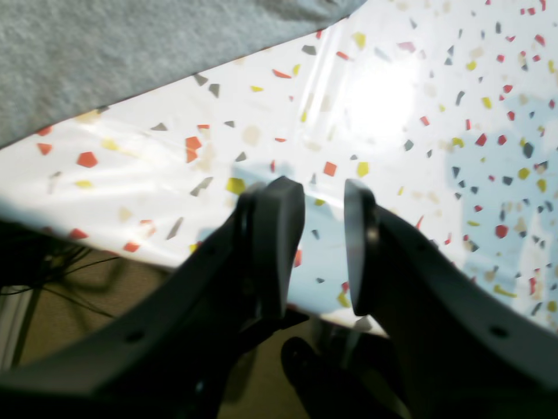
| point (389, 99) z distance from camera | 23 cm |
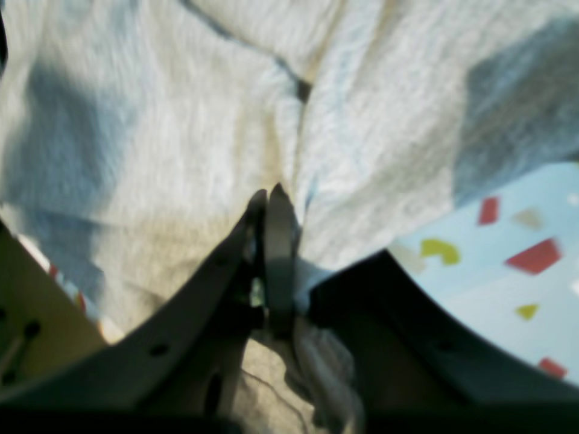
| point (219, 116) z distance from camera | 13 cm |
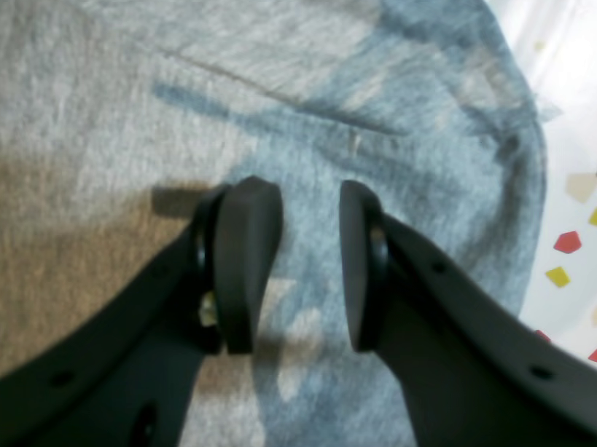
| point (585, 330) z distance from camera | 16 cm |
